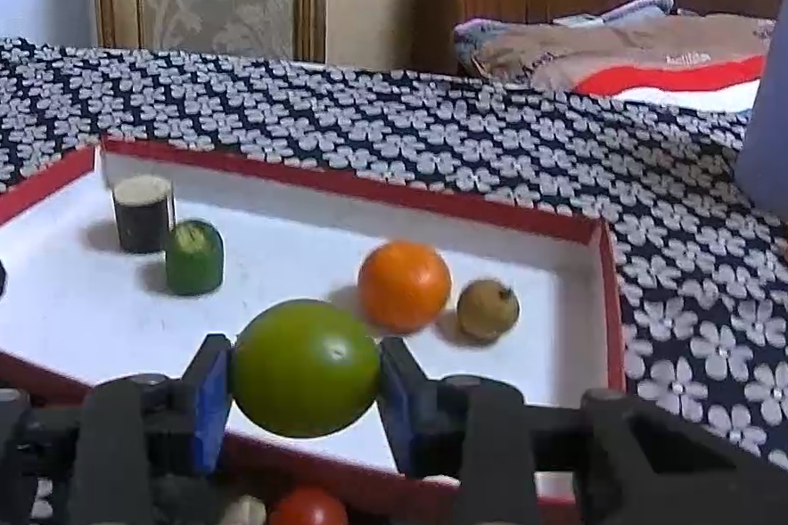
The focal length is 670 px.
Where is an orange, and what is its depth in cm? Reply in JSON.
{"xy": [404, 282], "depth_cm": 29.3}
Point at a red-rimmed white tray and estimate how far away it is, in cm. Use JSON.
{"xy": [82, 314], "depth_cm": 31.5}
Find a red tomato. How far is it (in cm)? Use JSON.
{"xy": [310, 511], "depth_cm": 19.5}
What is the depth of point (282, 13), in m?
1.174
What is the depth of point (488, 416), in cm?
8.5
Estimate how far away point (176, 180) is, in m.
0.410
